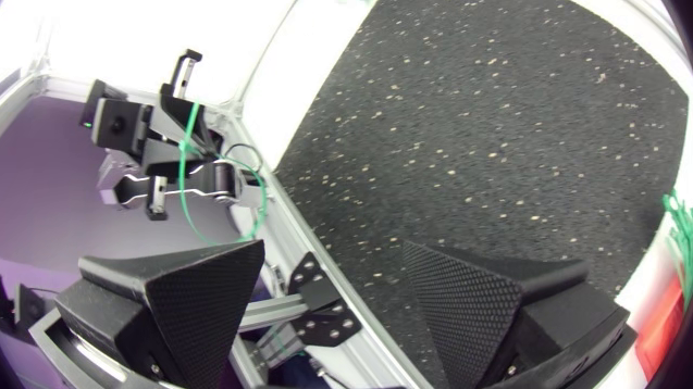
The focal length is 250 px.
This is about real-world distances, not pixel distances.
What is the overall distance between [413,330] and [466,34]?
436mm

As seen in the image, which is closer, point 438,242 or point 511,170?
point 511,170

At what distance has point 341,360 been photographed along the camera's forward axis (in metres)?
0.363

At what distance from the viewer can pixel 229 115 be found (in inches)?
27.62

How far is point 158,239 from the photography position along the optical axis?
1.214 metres

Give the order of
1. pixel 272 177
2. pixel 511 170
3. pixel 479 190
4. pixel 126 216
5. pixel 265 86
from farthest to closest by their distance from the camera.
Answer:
pixel 126 216 → pixel 265 86 → pixel 272 177 → pixel 479 190 → pixel 511 170

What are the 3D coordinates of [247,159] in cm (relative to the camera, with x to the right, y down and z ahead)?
(-26.1, -9.2, 61.3)

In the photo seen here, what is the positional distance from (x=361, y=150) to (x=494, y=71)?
0.782 ft

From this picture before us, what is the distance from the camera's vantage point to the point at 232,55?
2.078 feet

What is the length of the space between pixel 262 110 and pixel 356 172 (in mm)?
400

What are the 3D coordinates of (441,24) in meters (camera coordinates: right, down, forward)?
(0.153, -0.266, 0.302)

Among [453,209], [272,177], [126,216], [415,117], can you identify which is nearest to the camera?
[453,209]

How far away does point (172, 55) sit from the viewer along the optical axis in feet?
1.671

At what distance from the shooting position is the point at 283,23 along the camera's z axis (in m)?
0.620

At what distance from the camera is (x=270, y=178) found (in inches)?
20.88

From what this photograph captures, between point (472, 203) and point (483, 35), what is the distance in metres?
0.241

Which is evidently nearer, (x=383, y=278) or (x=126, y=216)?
(x=383, y=278)

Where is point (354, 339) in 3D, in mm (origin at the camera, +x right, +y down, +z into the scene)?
(14, 233, 348)

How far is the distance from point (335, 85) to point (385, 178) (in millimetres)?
218

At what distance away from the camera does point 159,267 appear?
0.045 m

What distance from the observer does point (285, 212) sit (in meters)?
0.476

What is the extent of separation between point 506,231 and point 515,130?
12.0cm

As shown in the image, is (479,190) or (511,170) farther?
(479,190)
